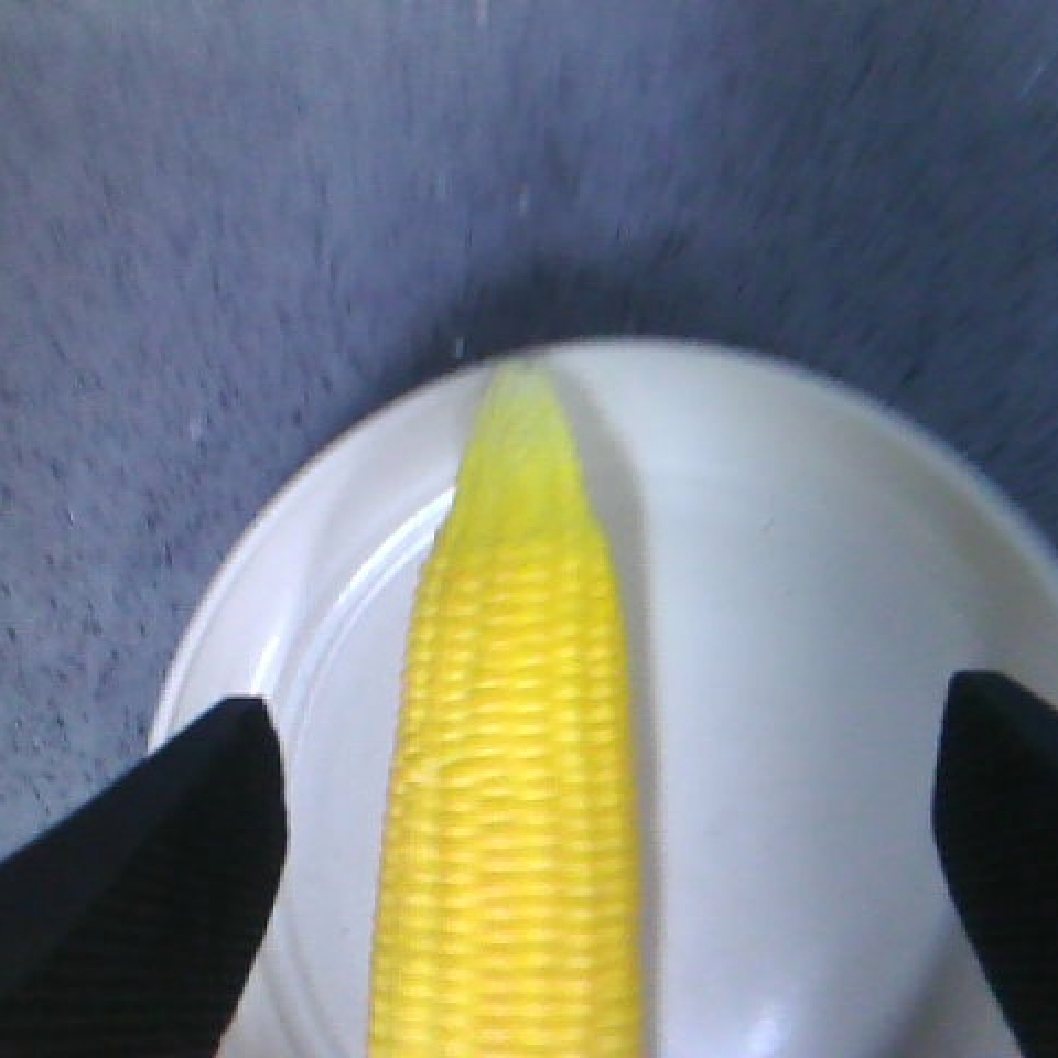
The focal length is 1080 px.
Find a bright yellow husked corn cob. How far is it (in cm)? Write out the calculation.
Pixel: (508, 953)
Opposite edges: (404, 709), (627, 709)
Apparent size = 627 - 404 = 223 px
Actual size ~ 4.1 cm
Depth = focal length * actual size / apparent size = 1080 * 4.1 / 223 = 19.9 cm
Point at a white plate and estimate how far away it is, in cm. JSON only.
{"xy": [821, 563], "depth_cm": 21.4}
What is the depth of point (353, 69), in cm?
26.5
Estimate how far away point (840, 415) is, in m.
0.204
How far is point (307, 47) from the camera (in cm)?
26.9
